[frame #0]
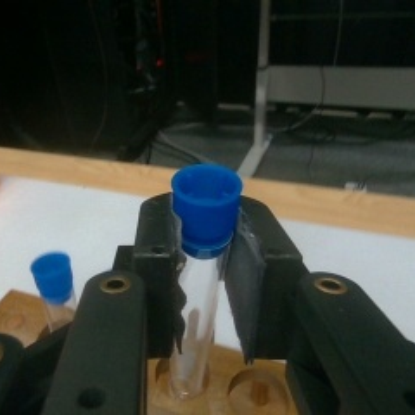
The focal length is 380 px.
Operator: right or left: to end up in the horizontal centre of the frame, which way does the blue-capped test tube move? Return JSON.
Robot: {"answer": "right"}
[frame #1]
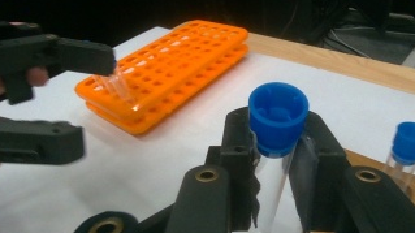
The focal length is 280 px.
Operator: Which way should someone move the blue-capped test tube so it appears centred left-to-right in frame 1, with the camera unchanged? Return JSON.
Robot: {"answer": "left"}
